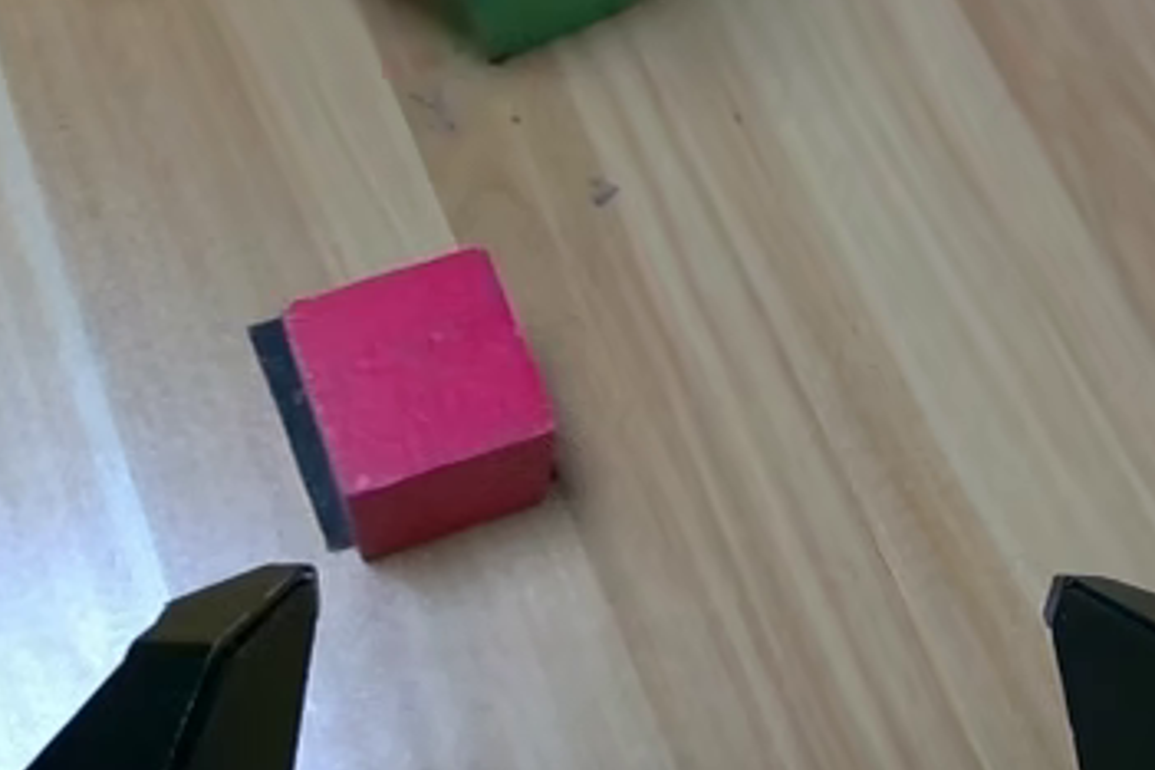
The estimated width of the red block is 3.9 cm.
